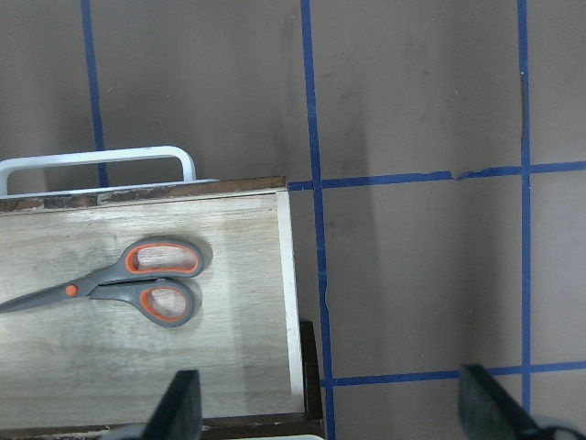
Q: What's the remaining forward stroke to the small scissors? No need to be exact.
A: That'd be 21 cm.
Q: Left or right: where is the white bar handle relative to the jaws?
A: The answer is left.
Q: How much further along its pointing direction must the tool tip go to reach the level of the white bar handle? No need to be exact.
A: That'd be 19 cm.
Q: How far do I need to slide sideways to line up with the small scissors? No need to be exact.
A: It comes to 15 cm to the left.
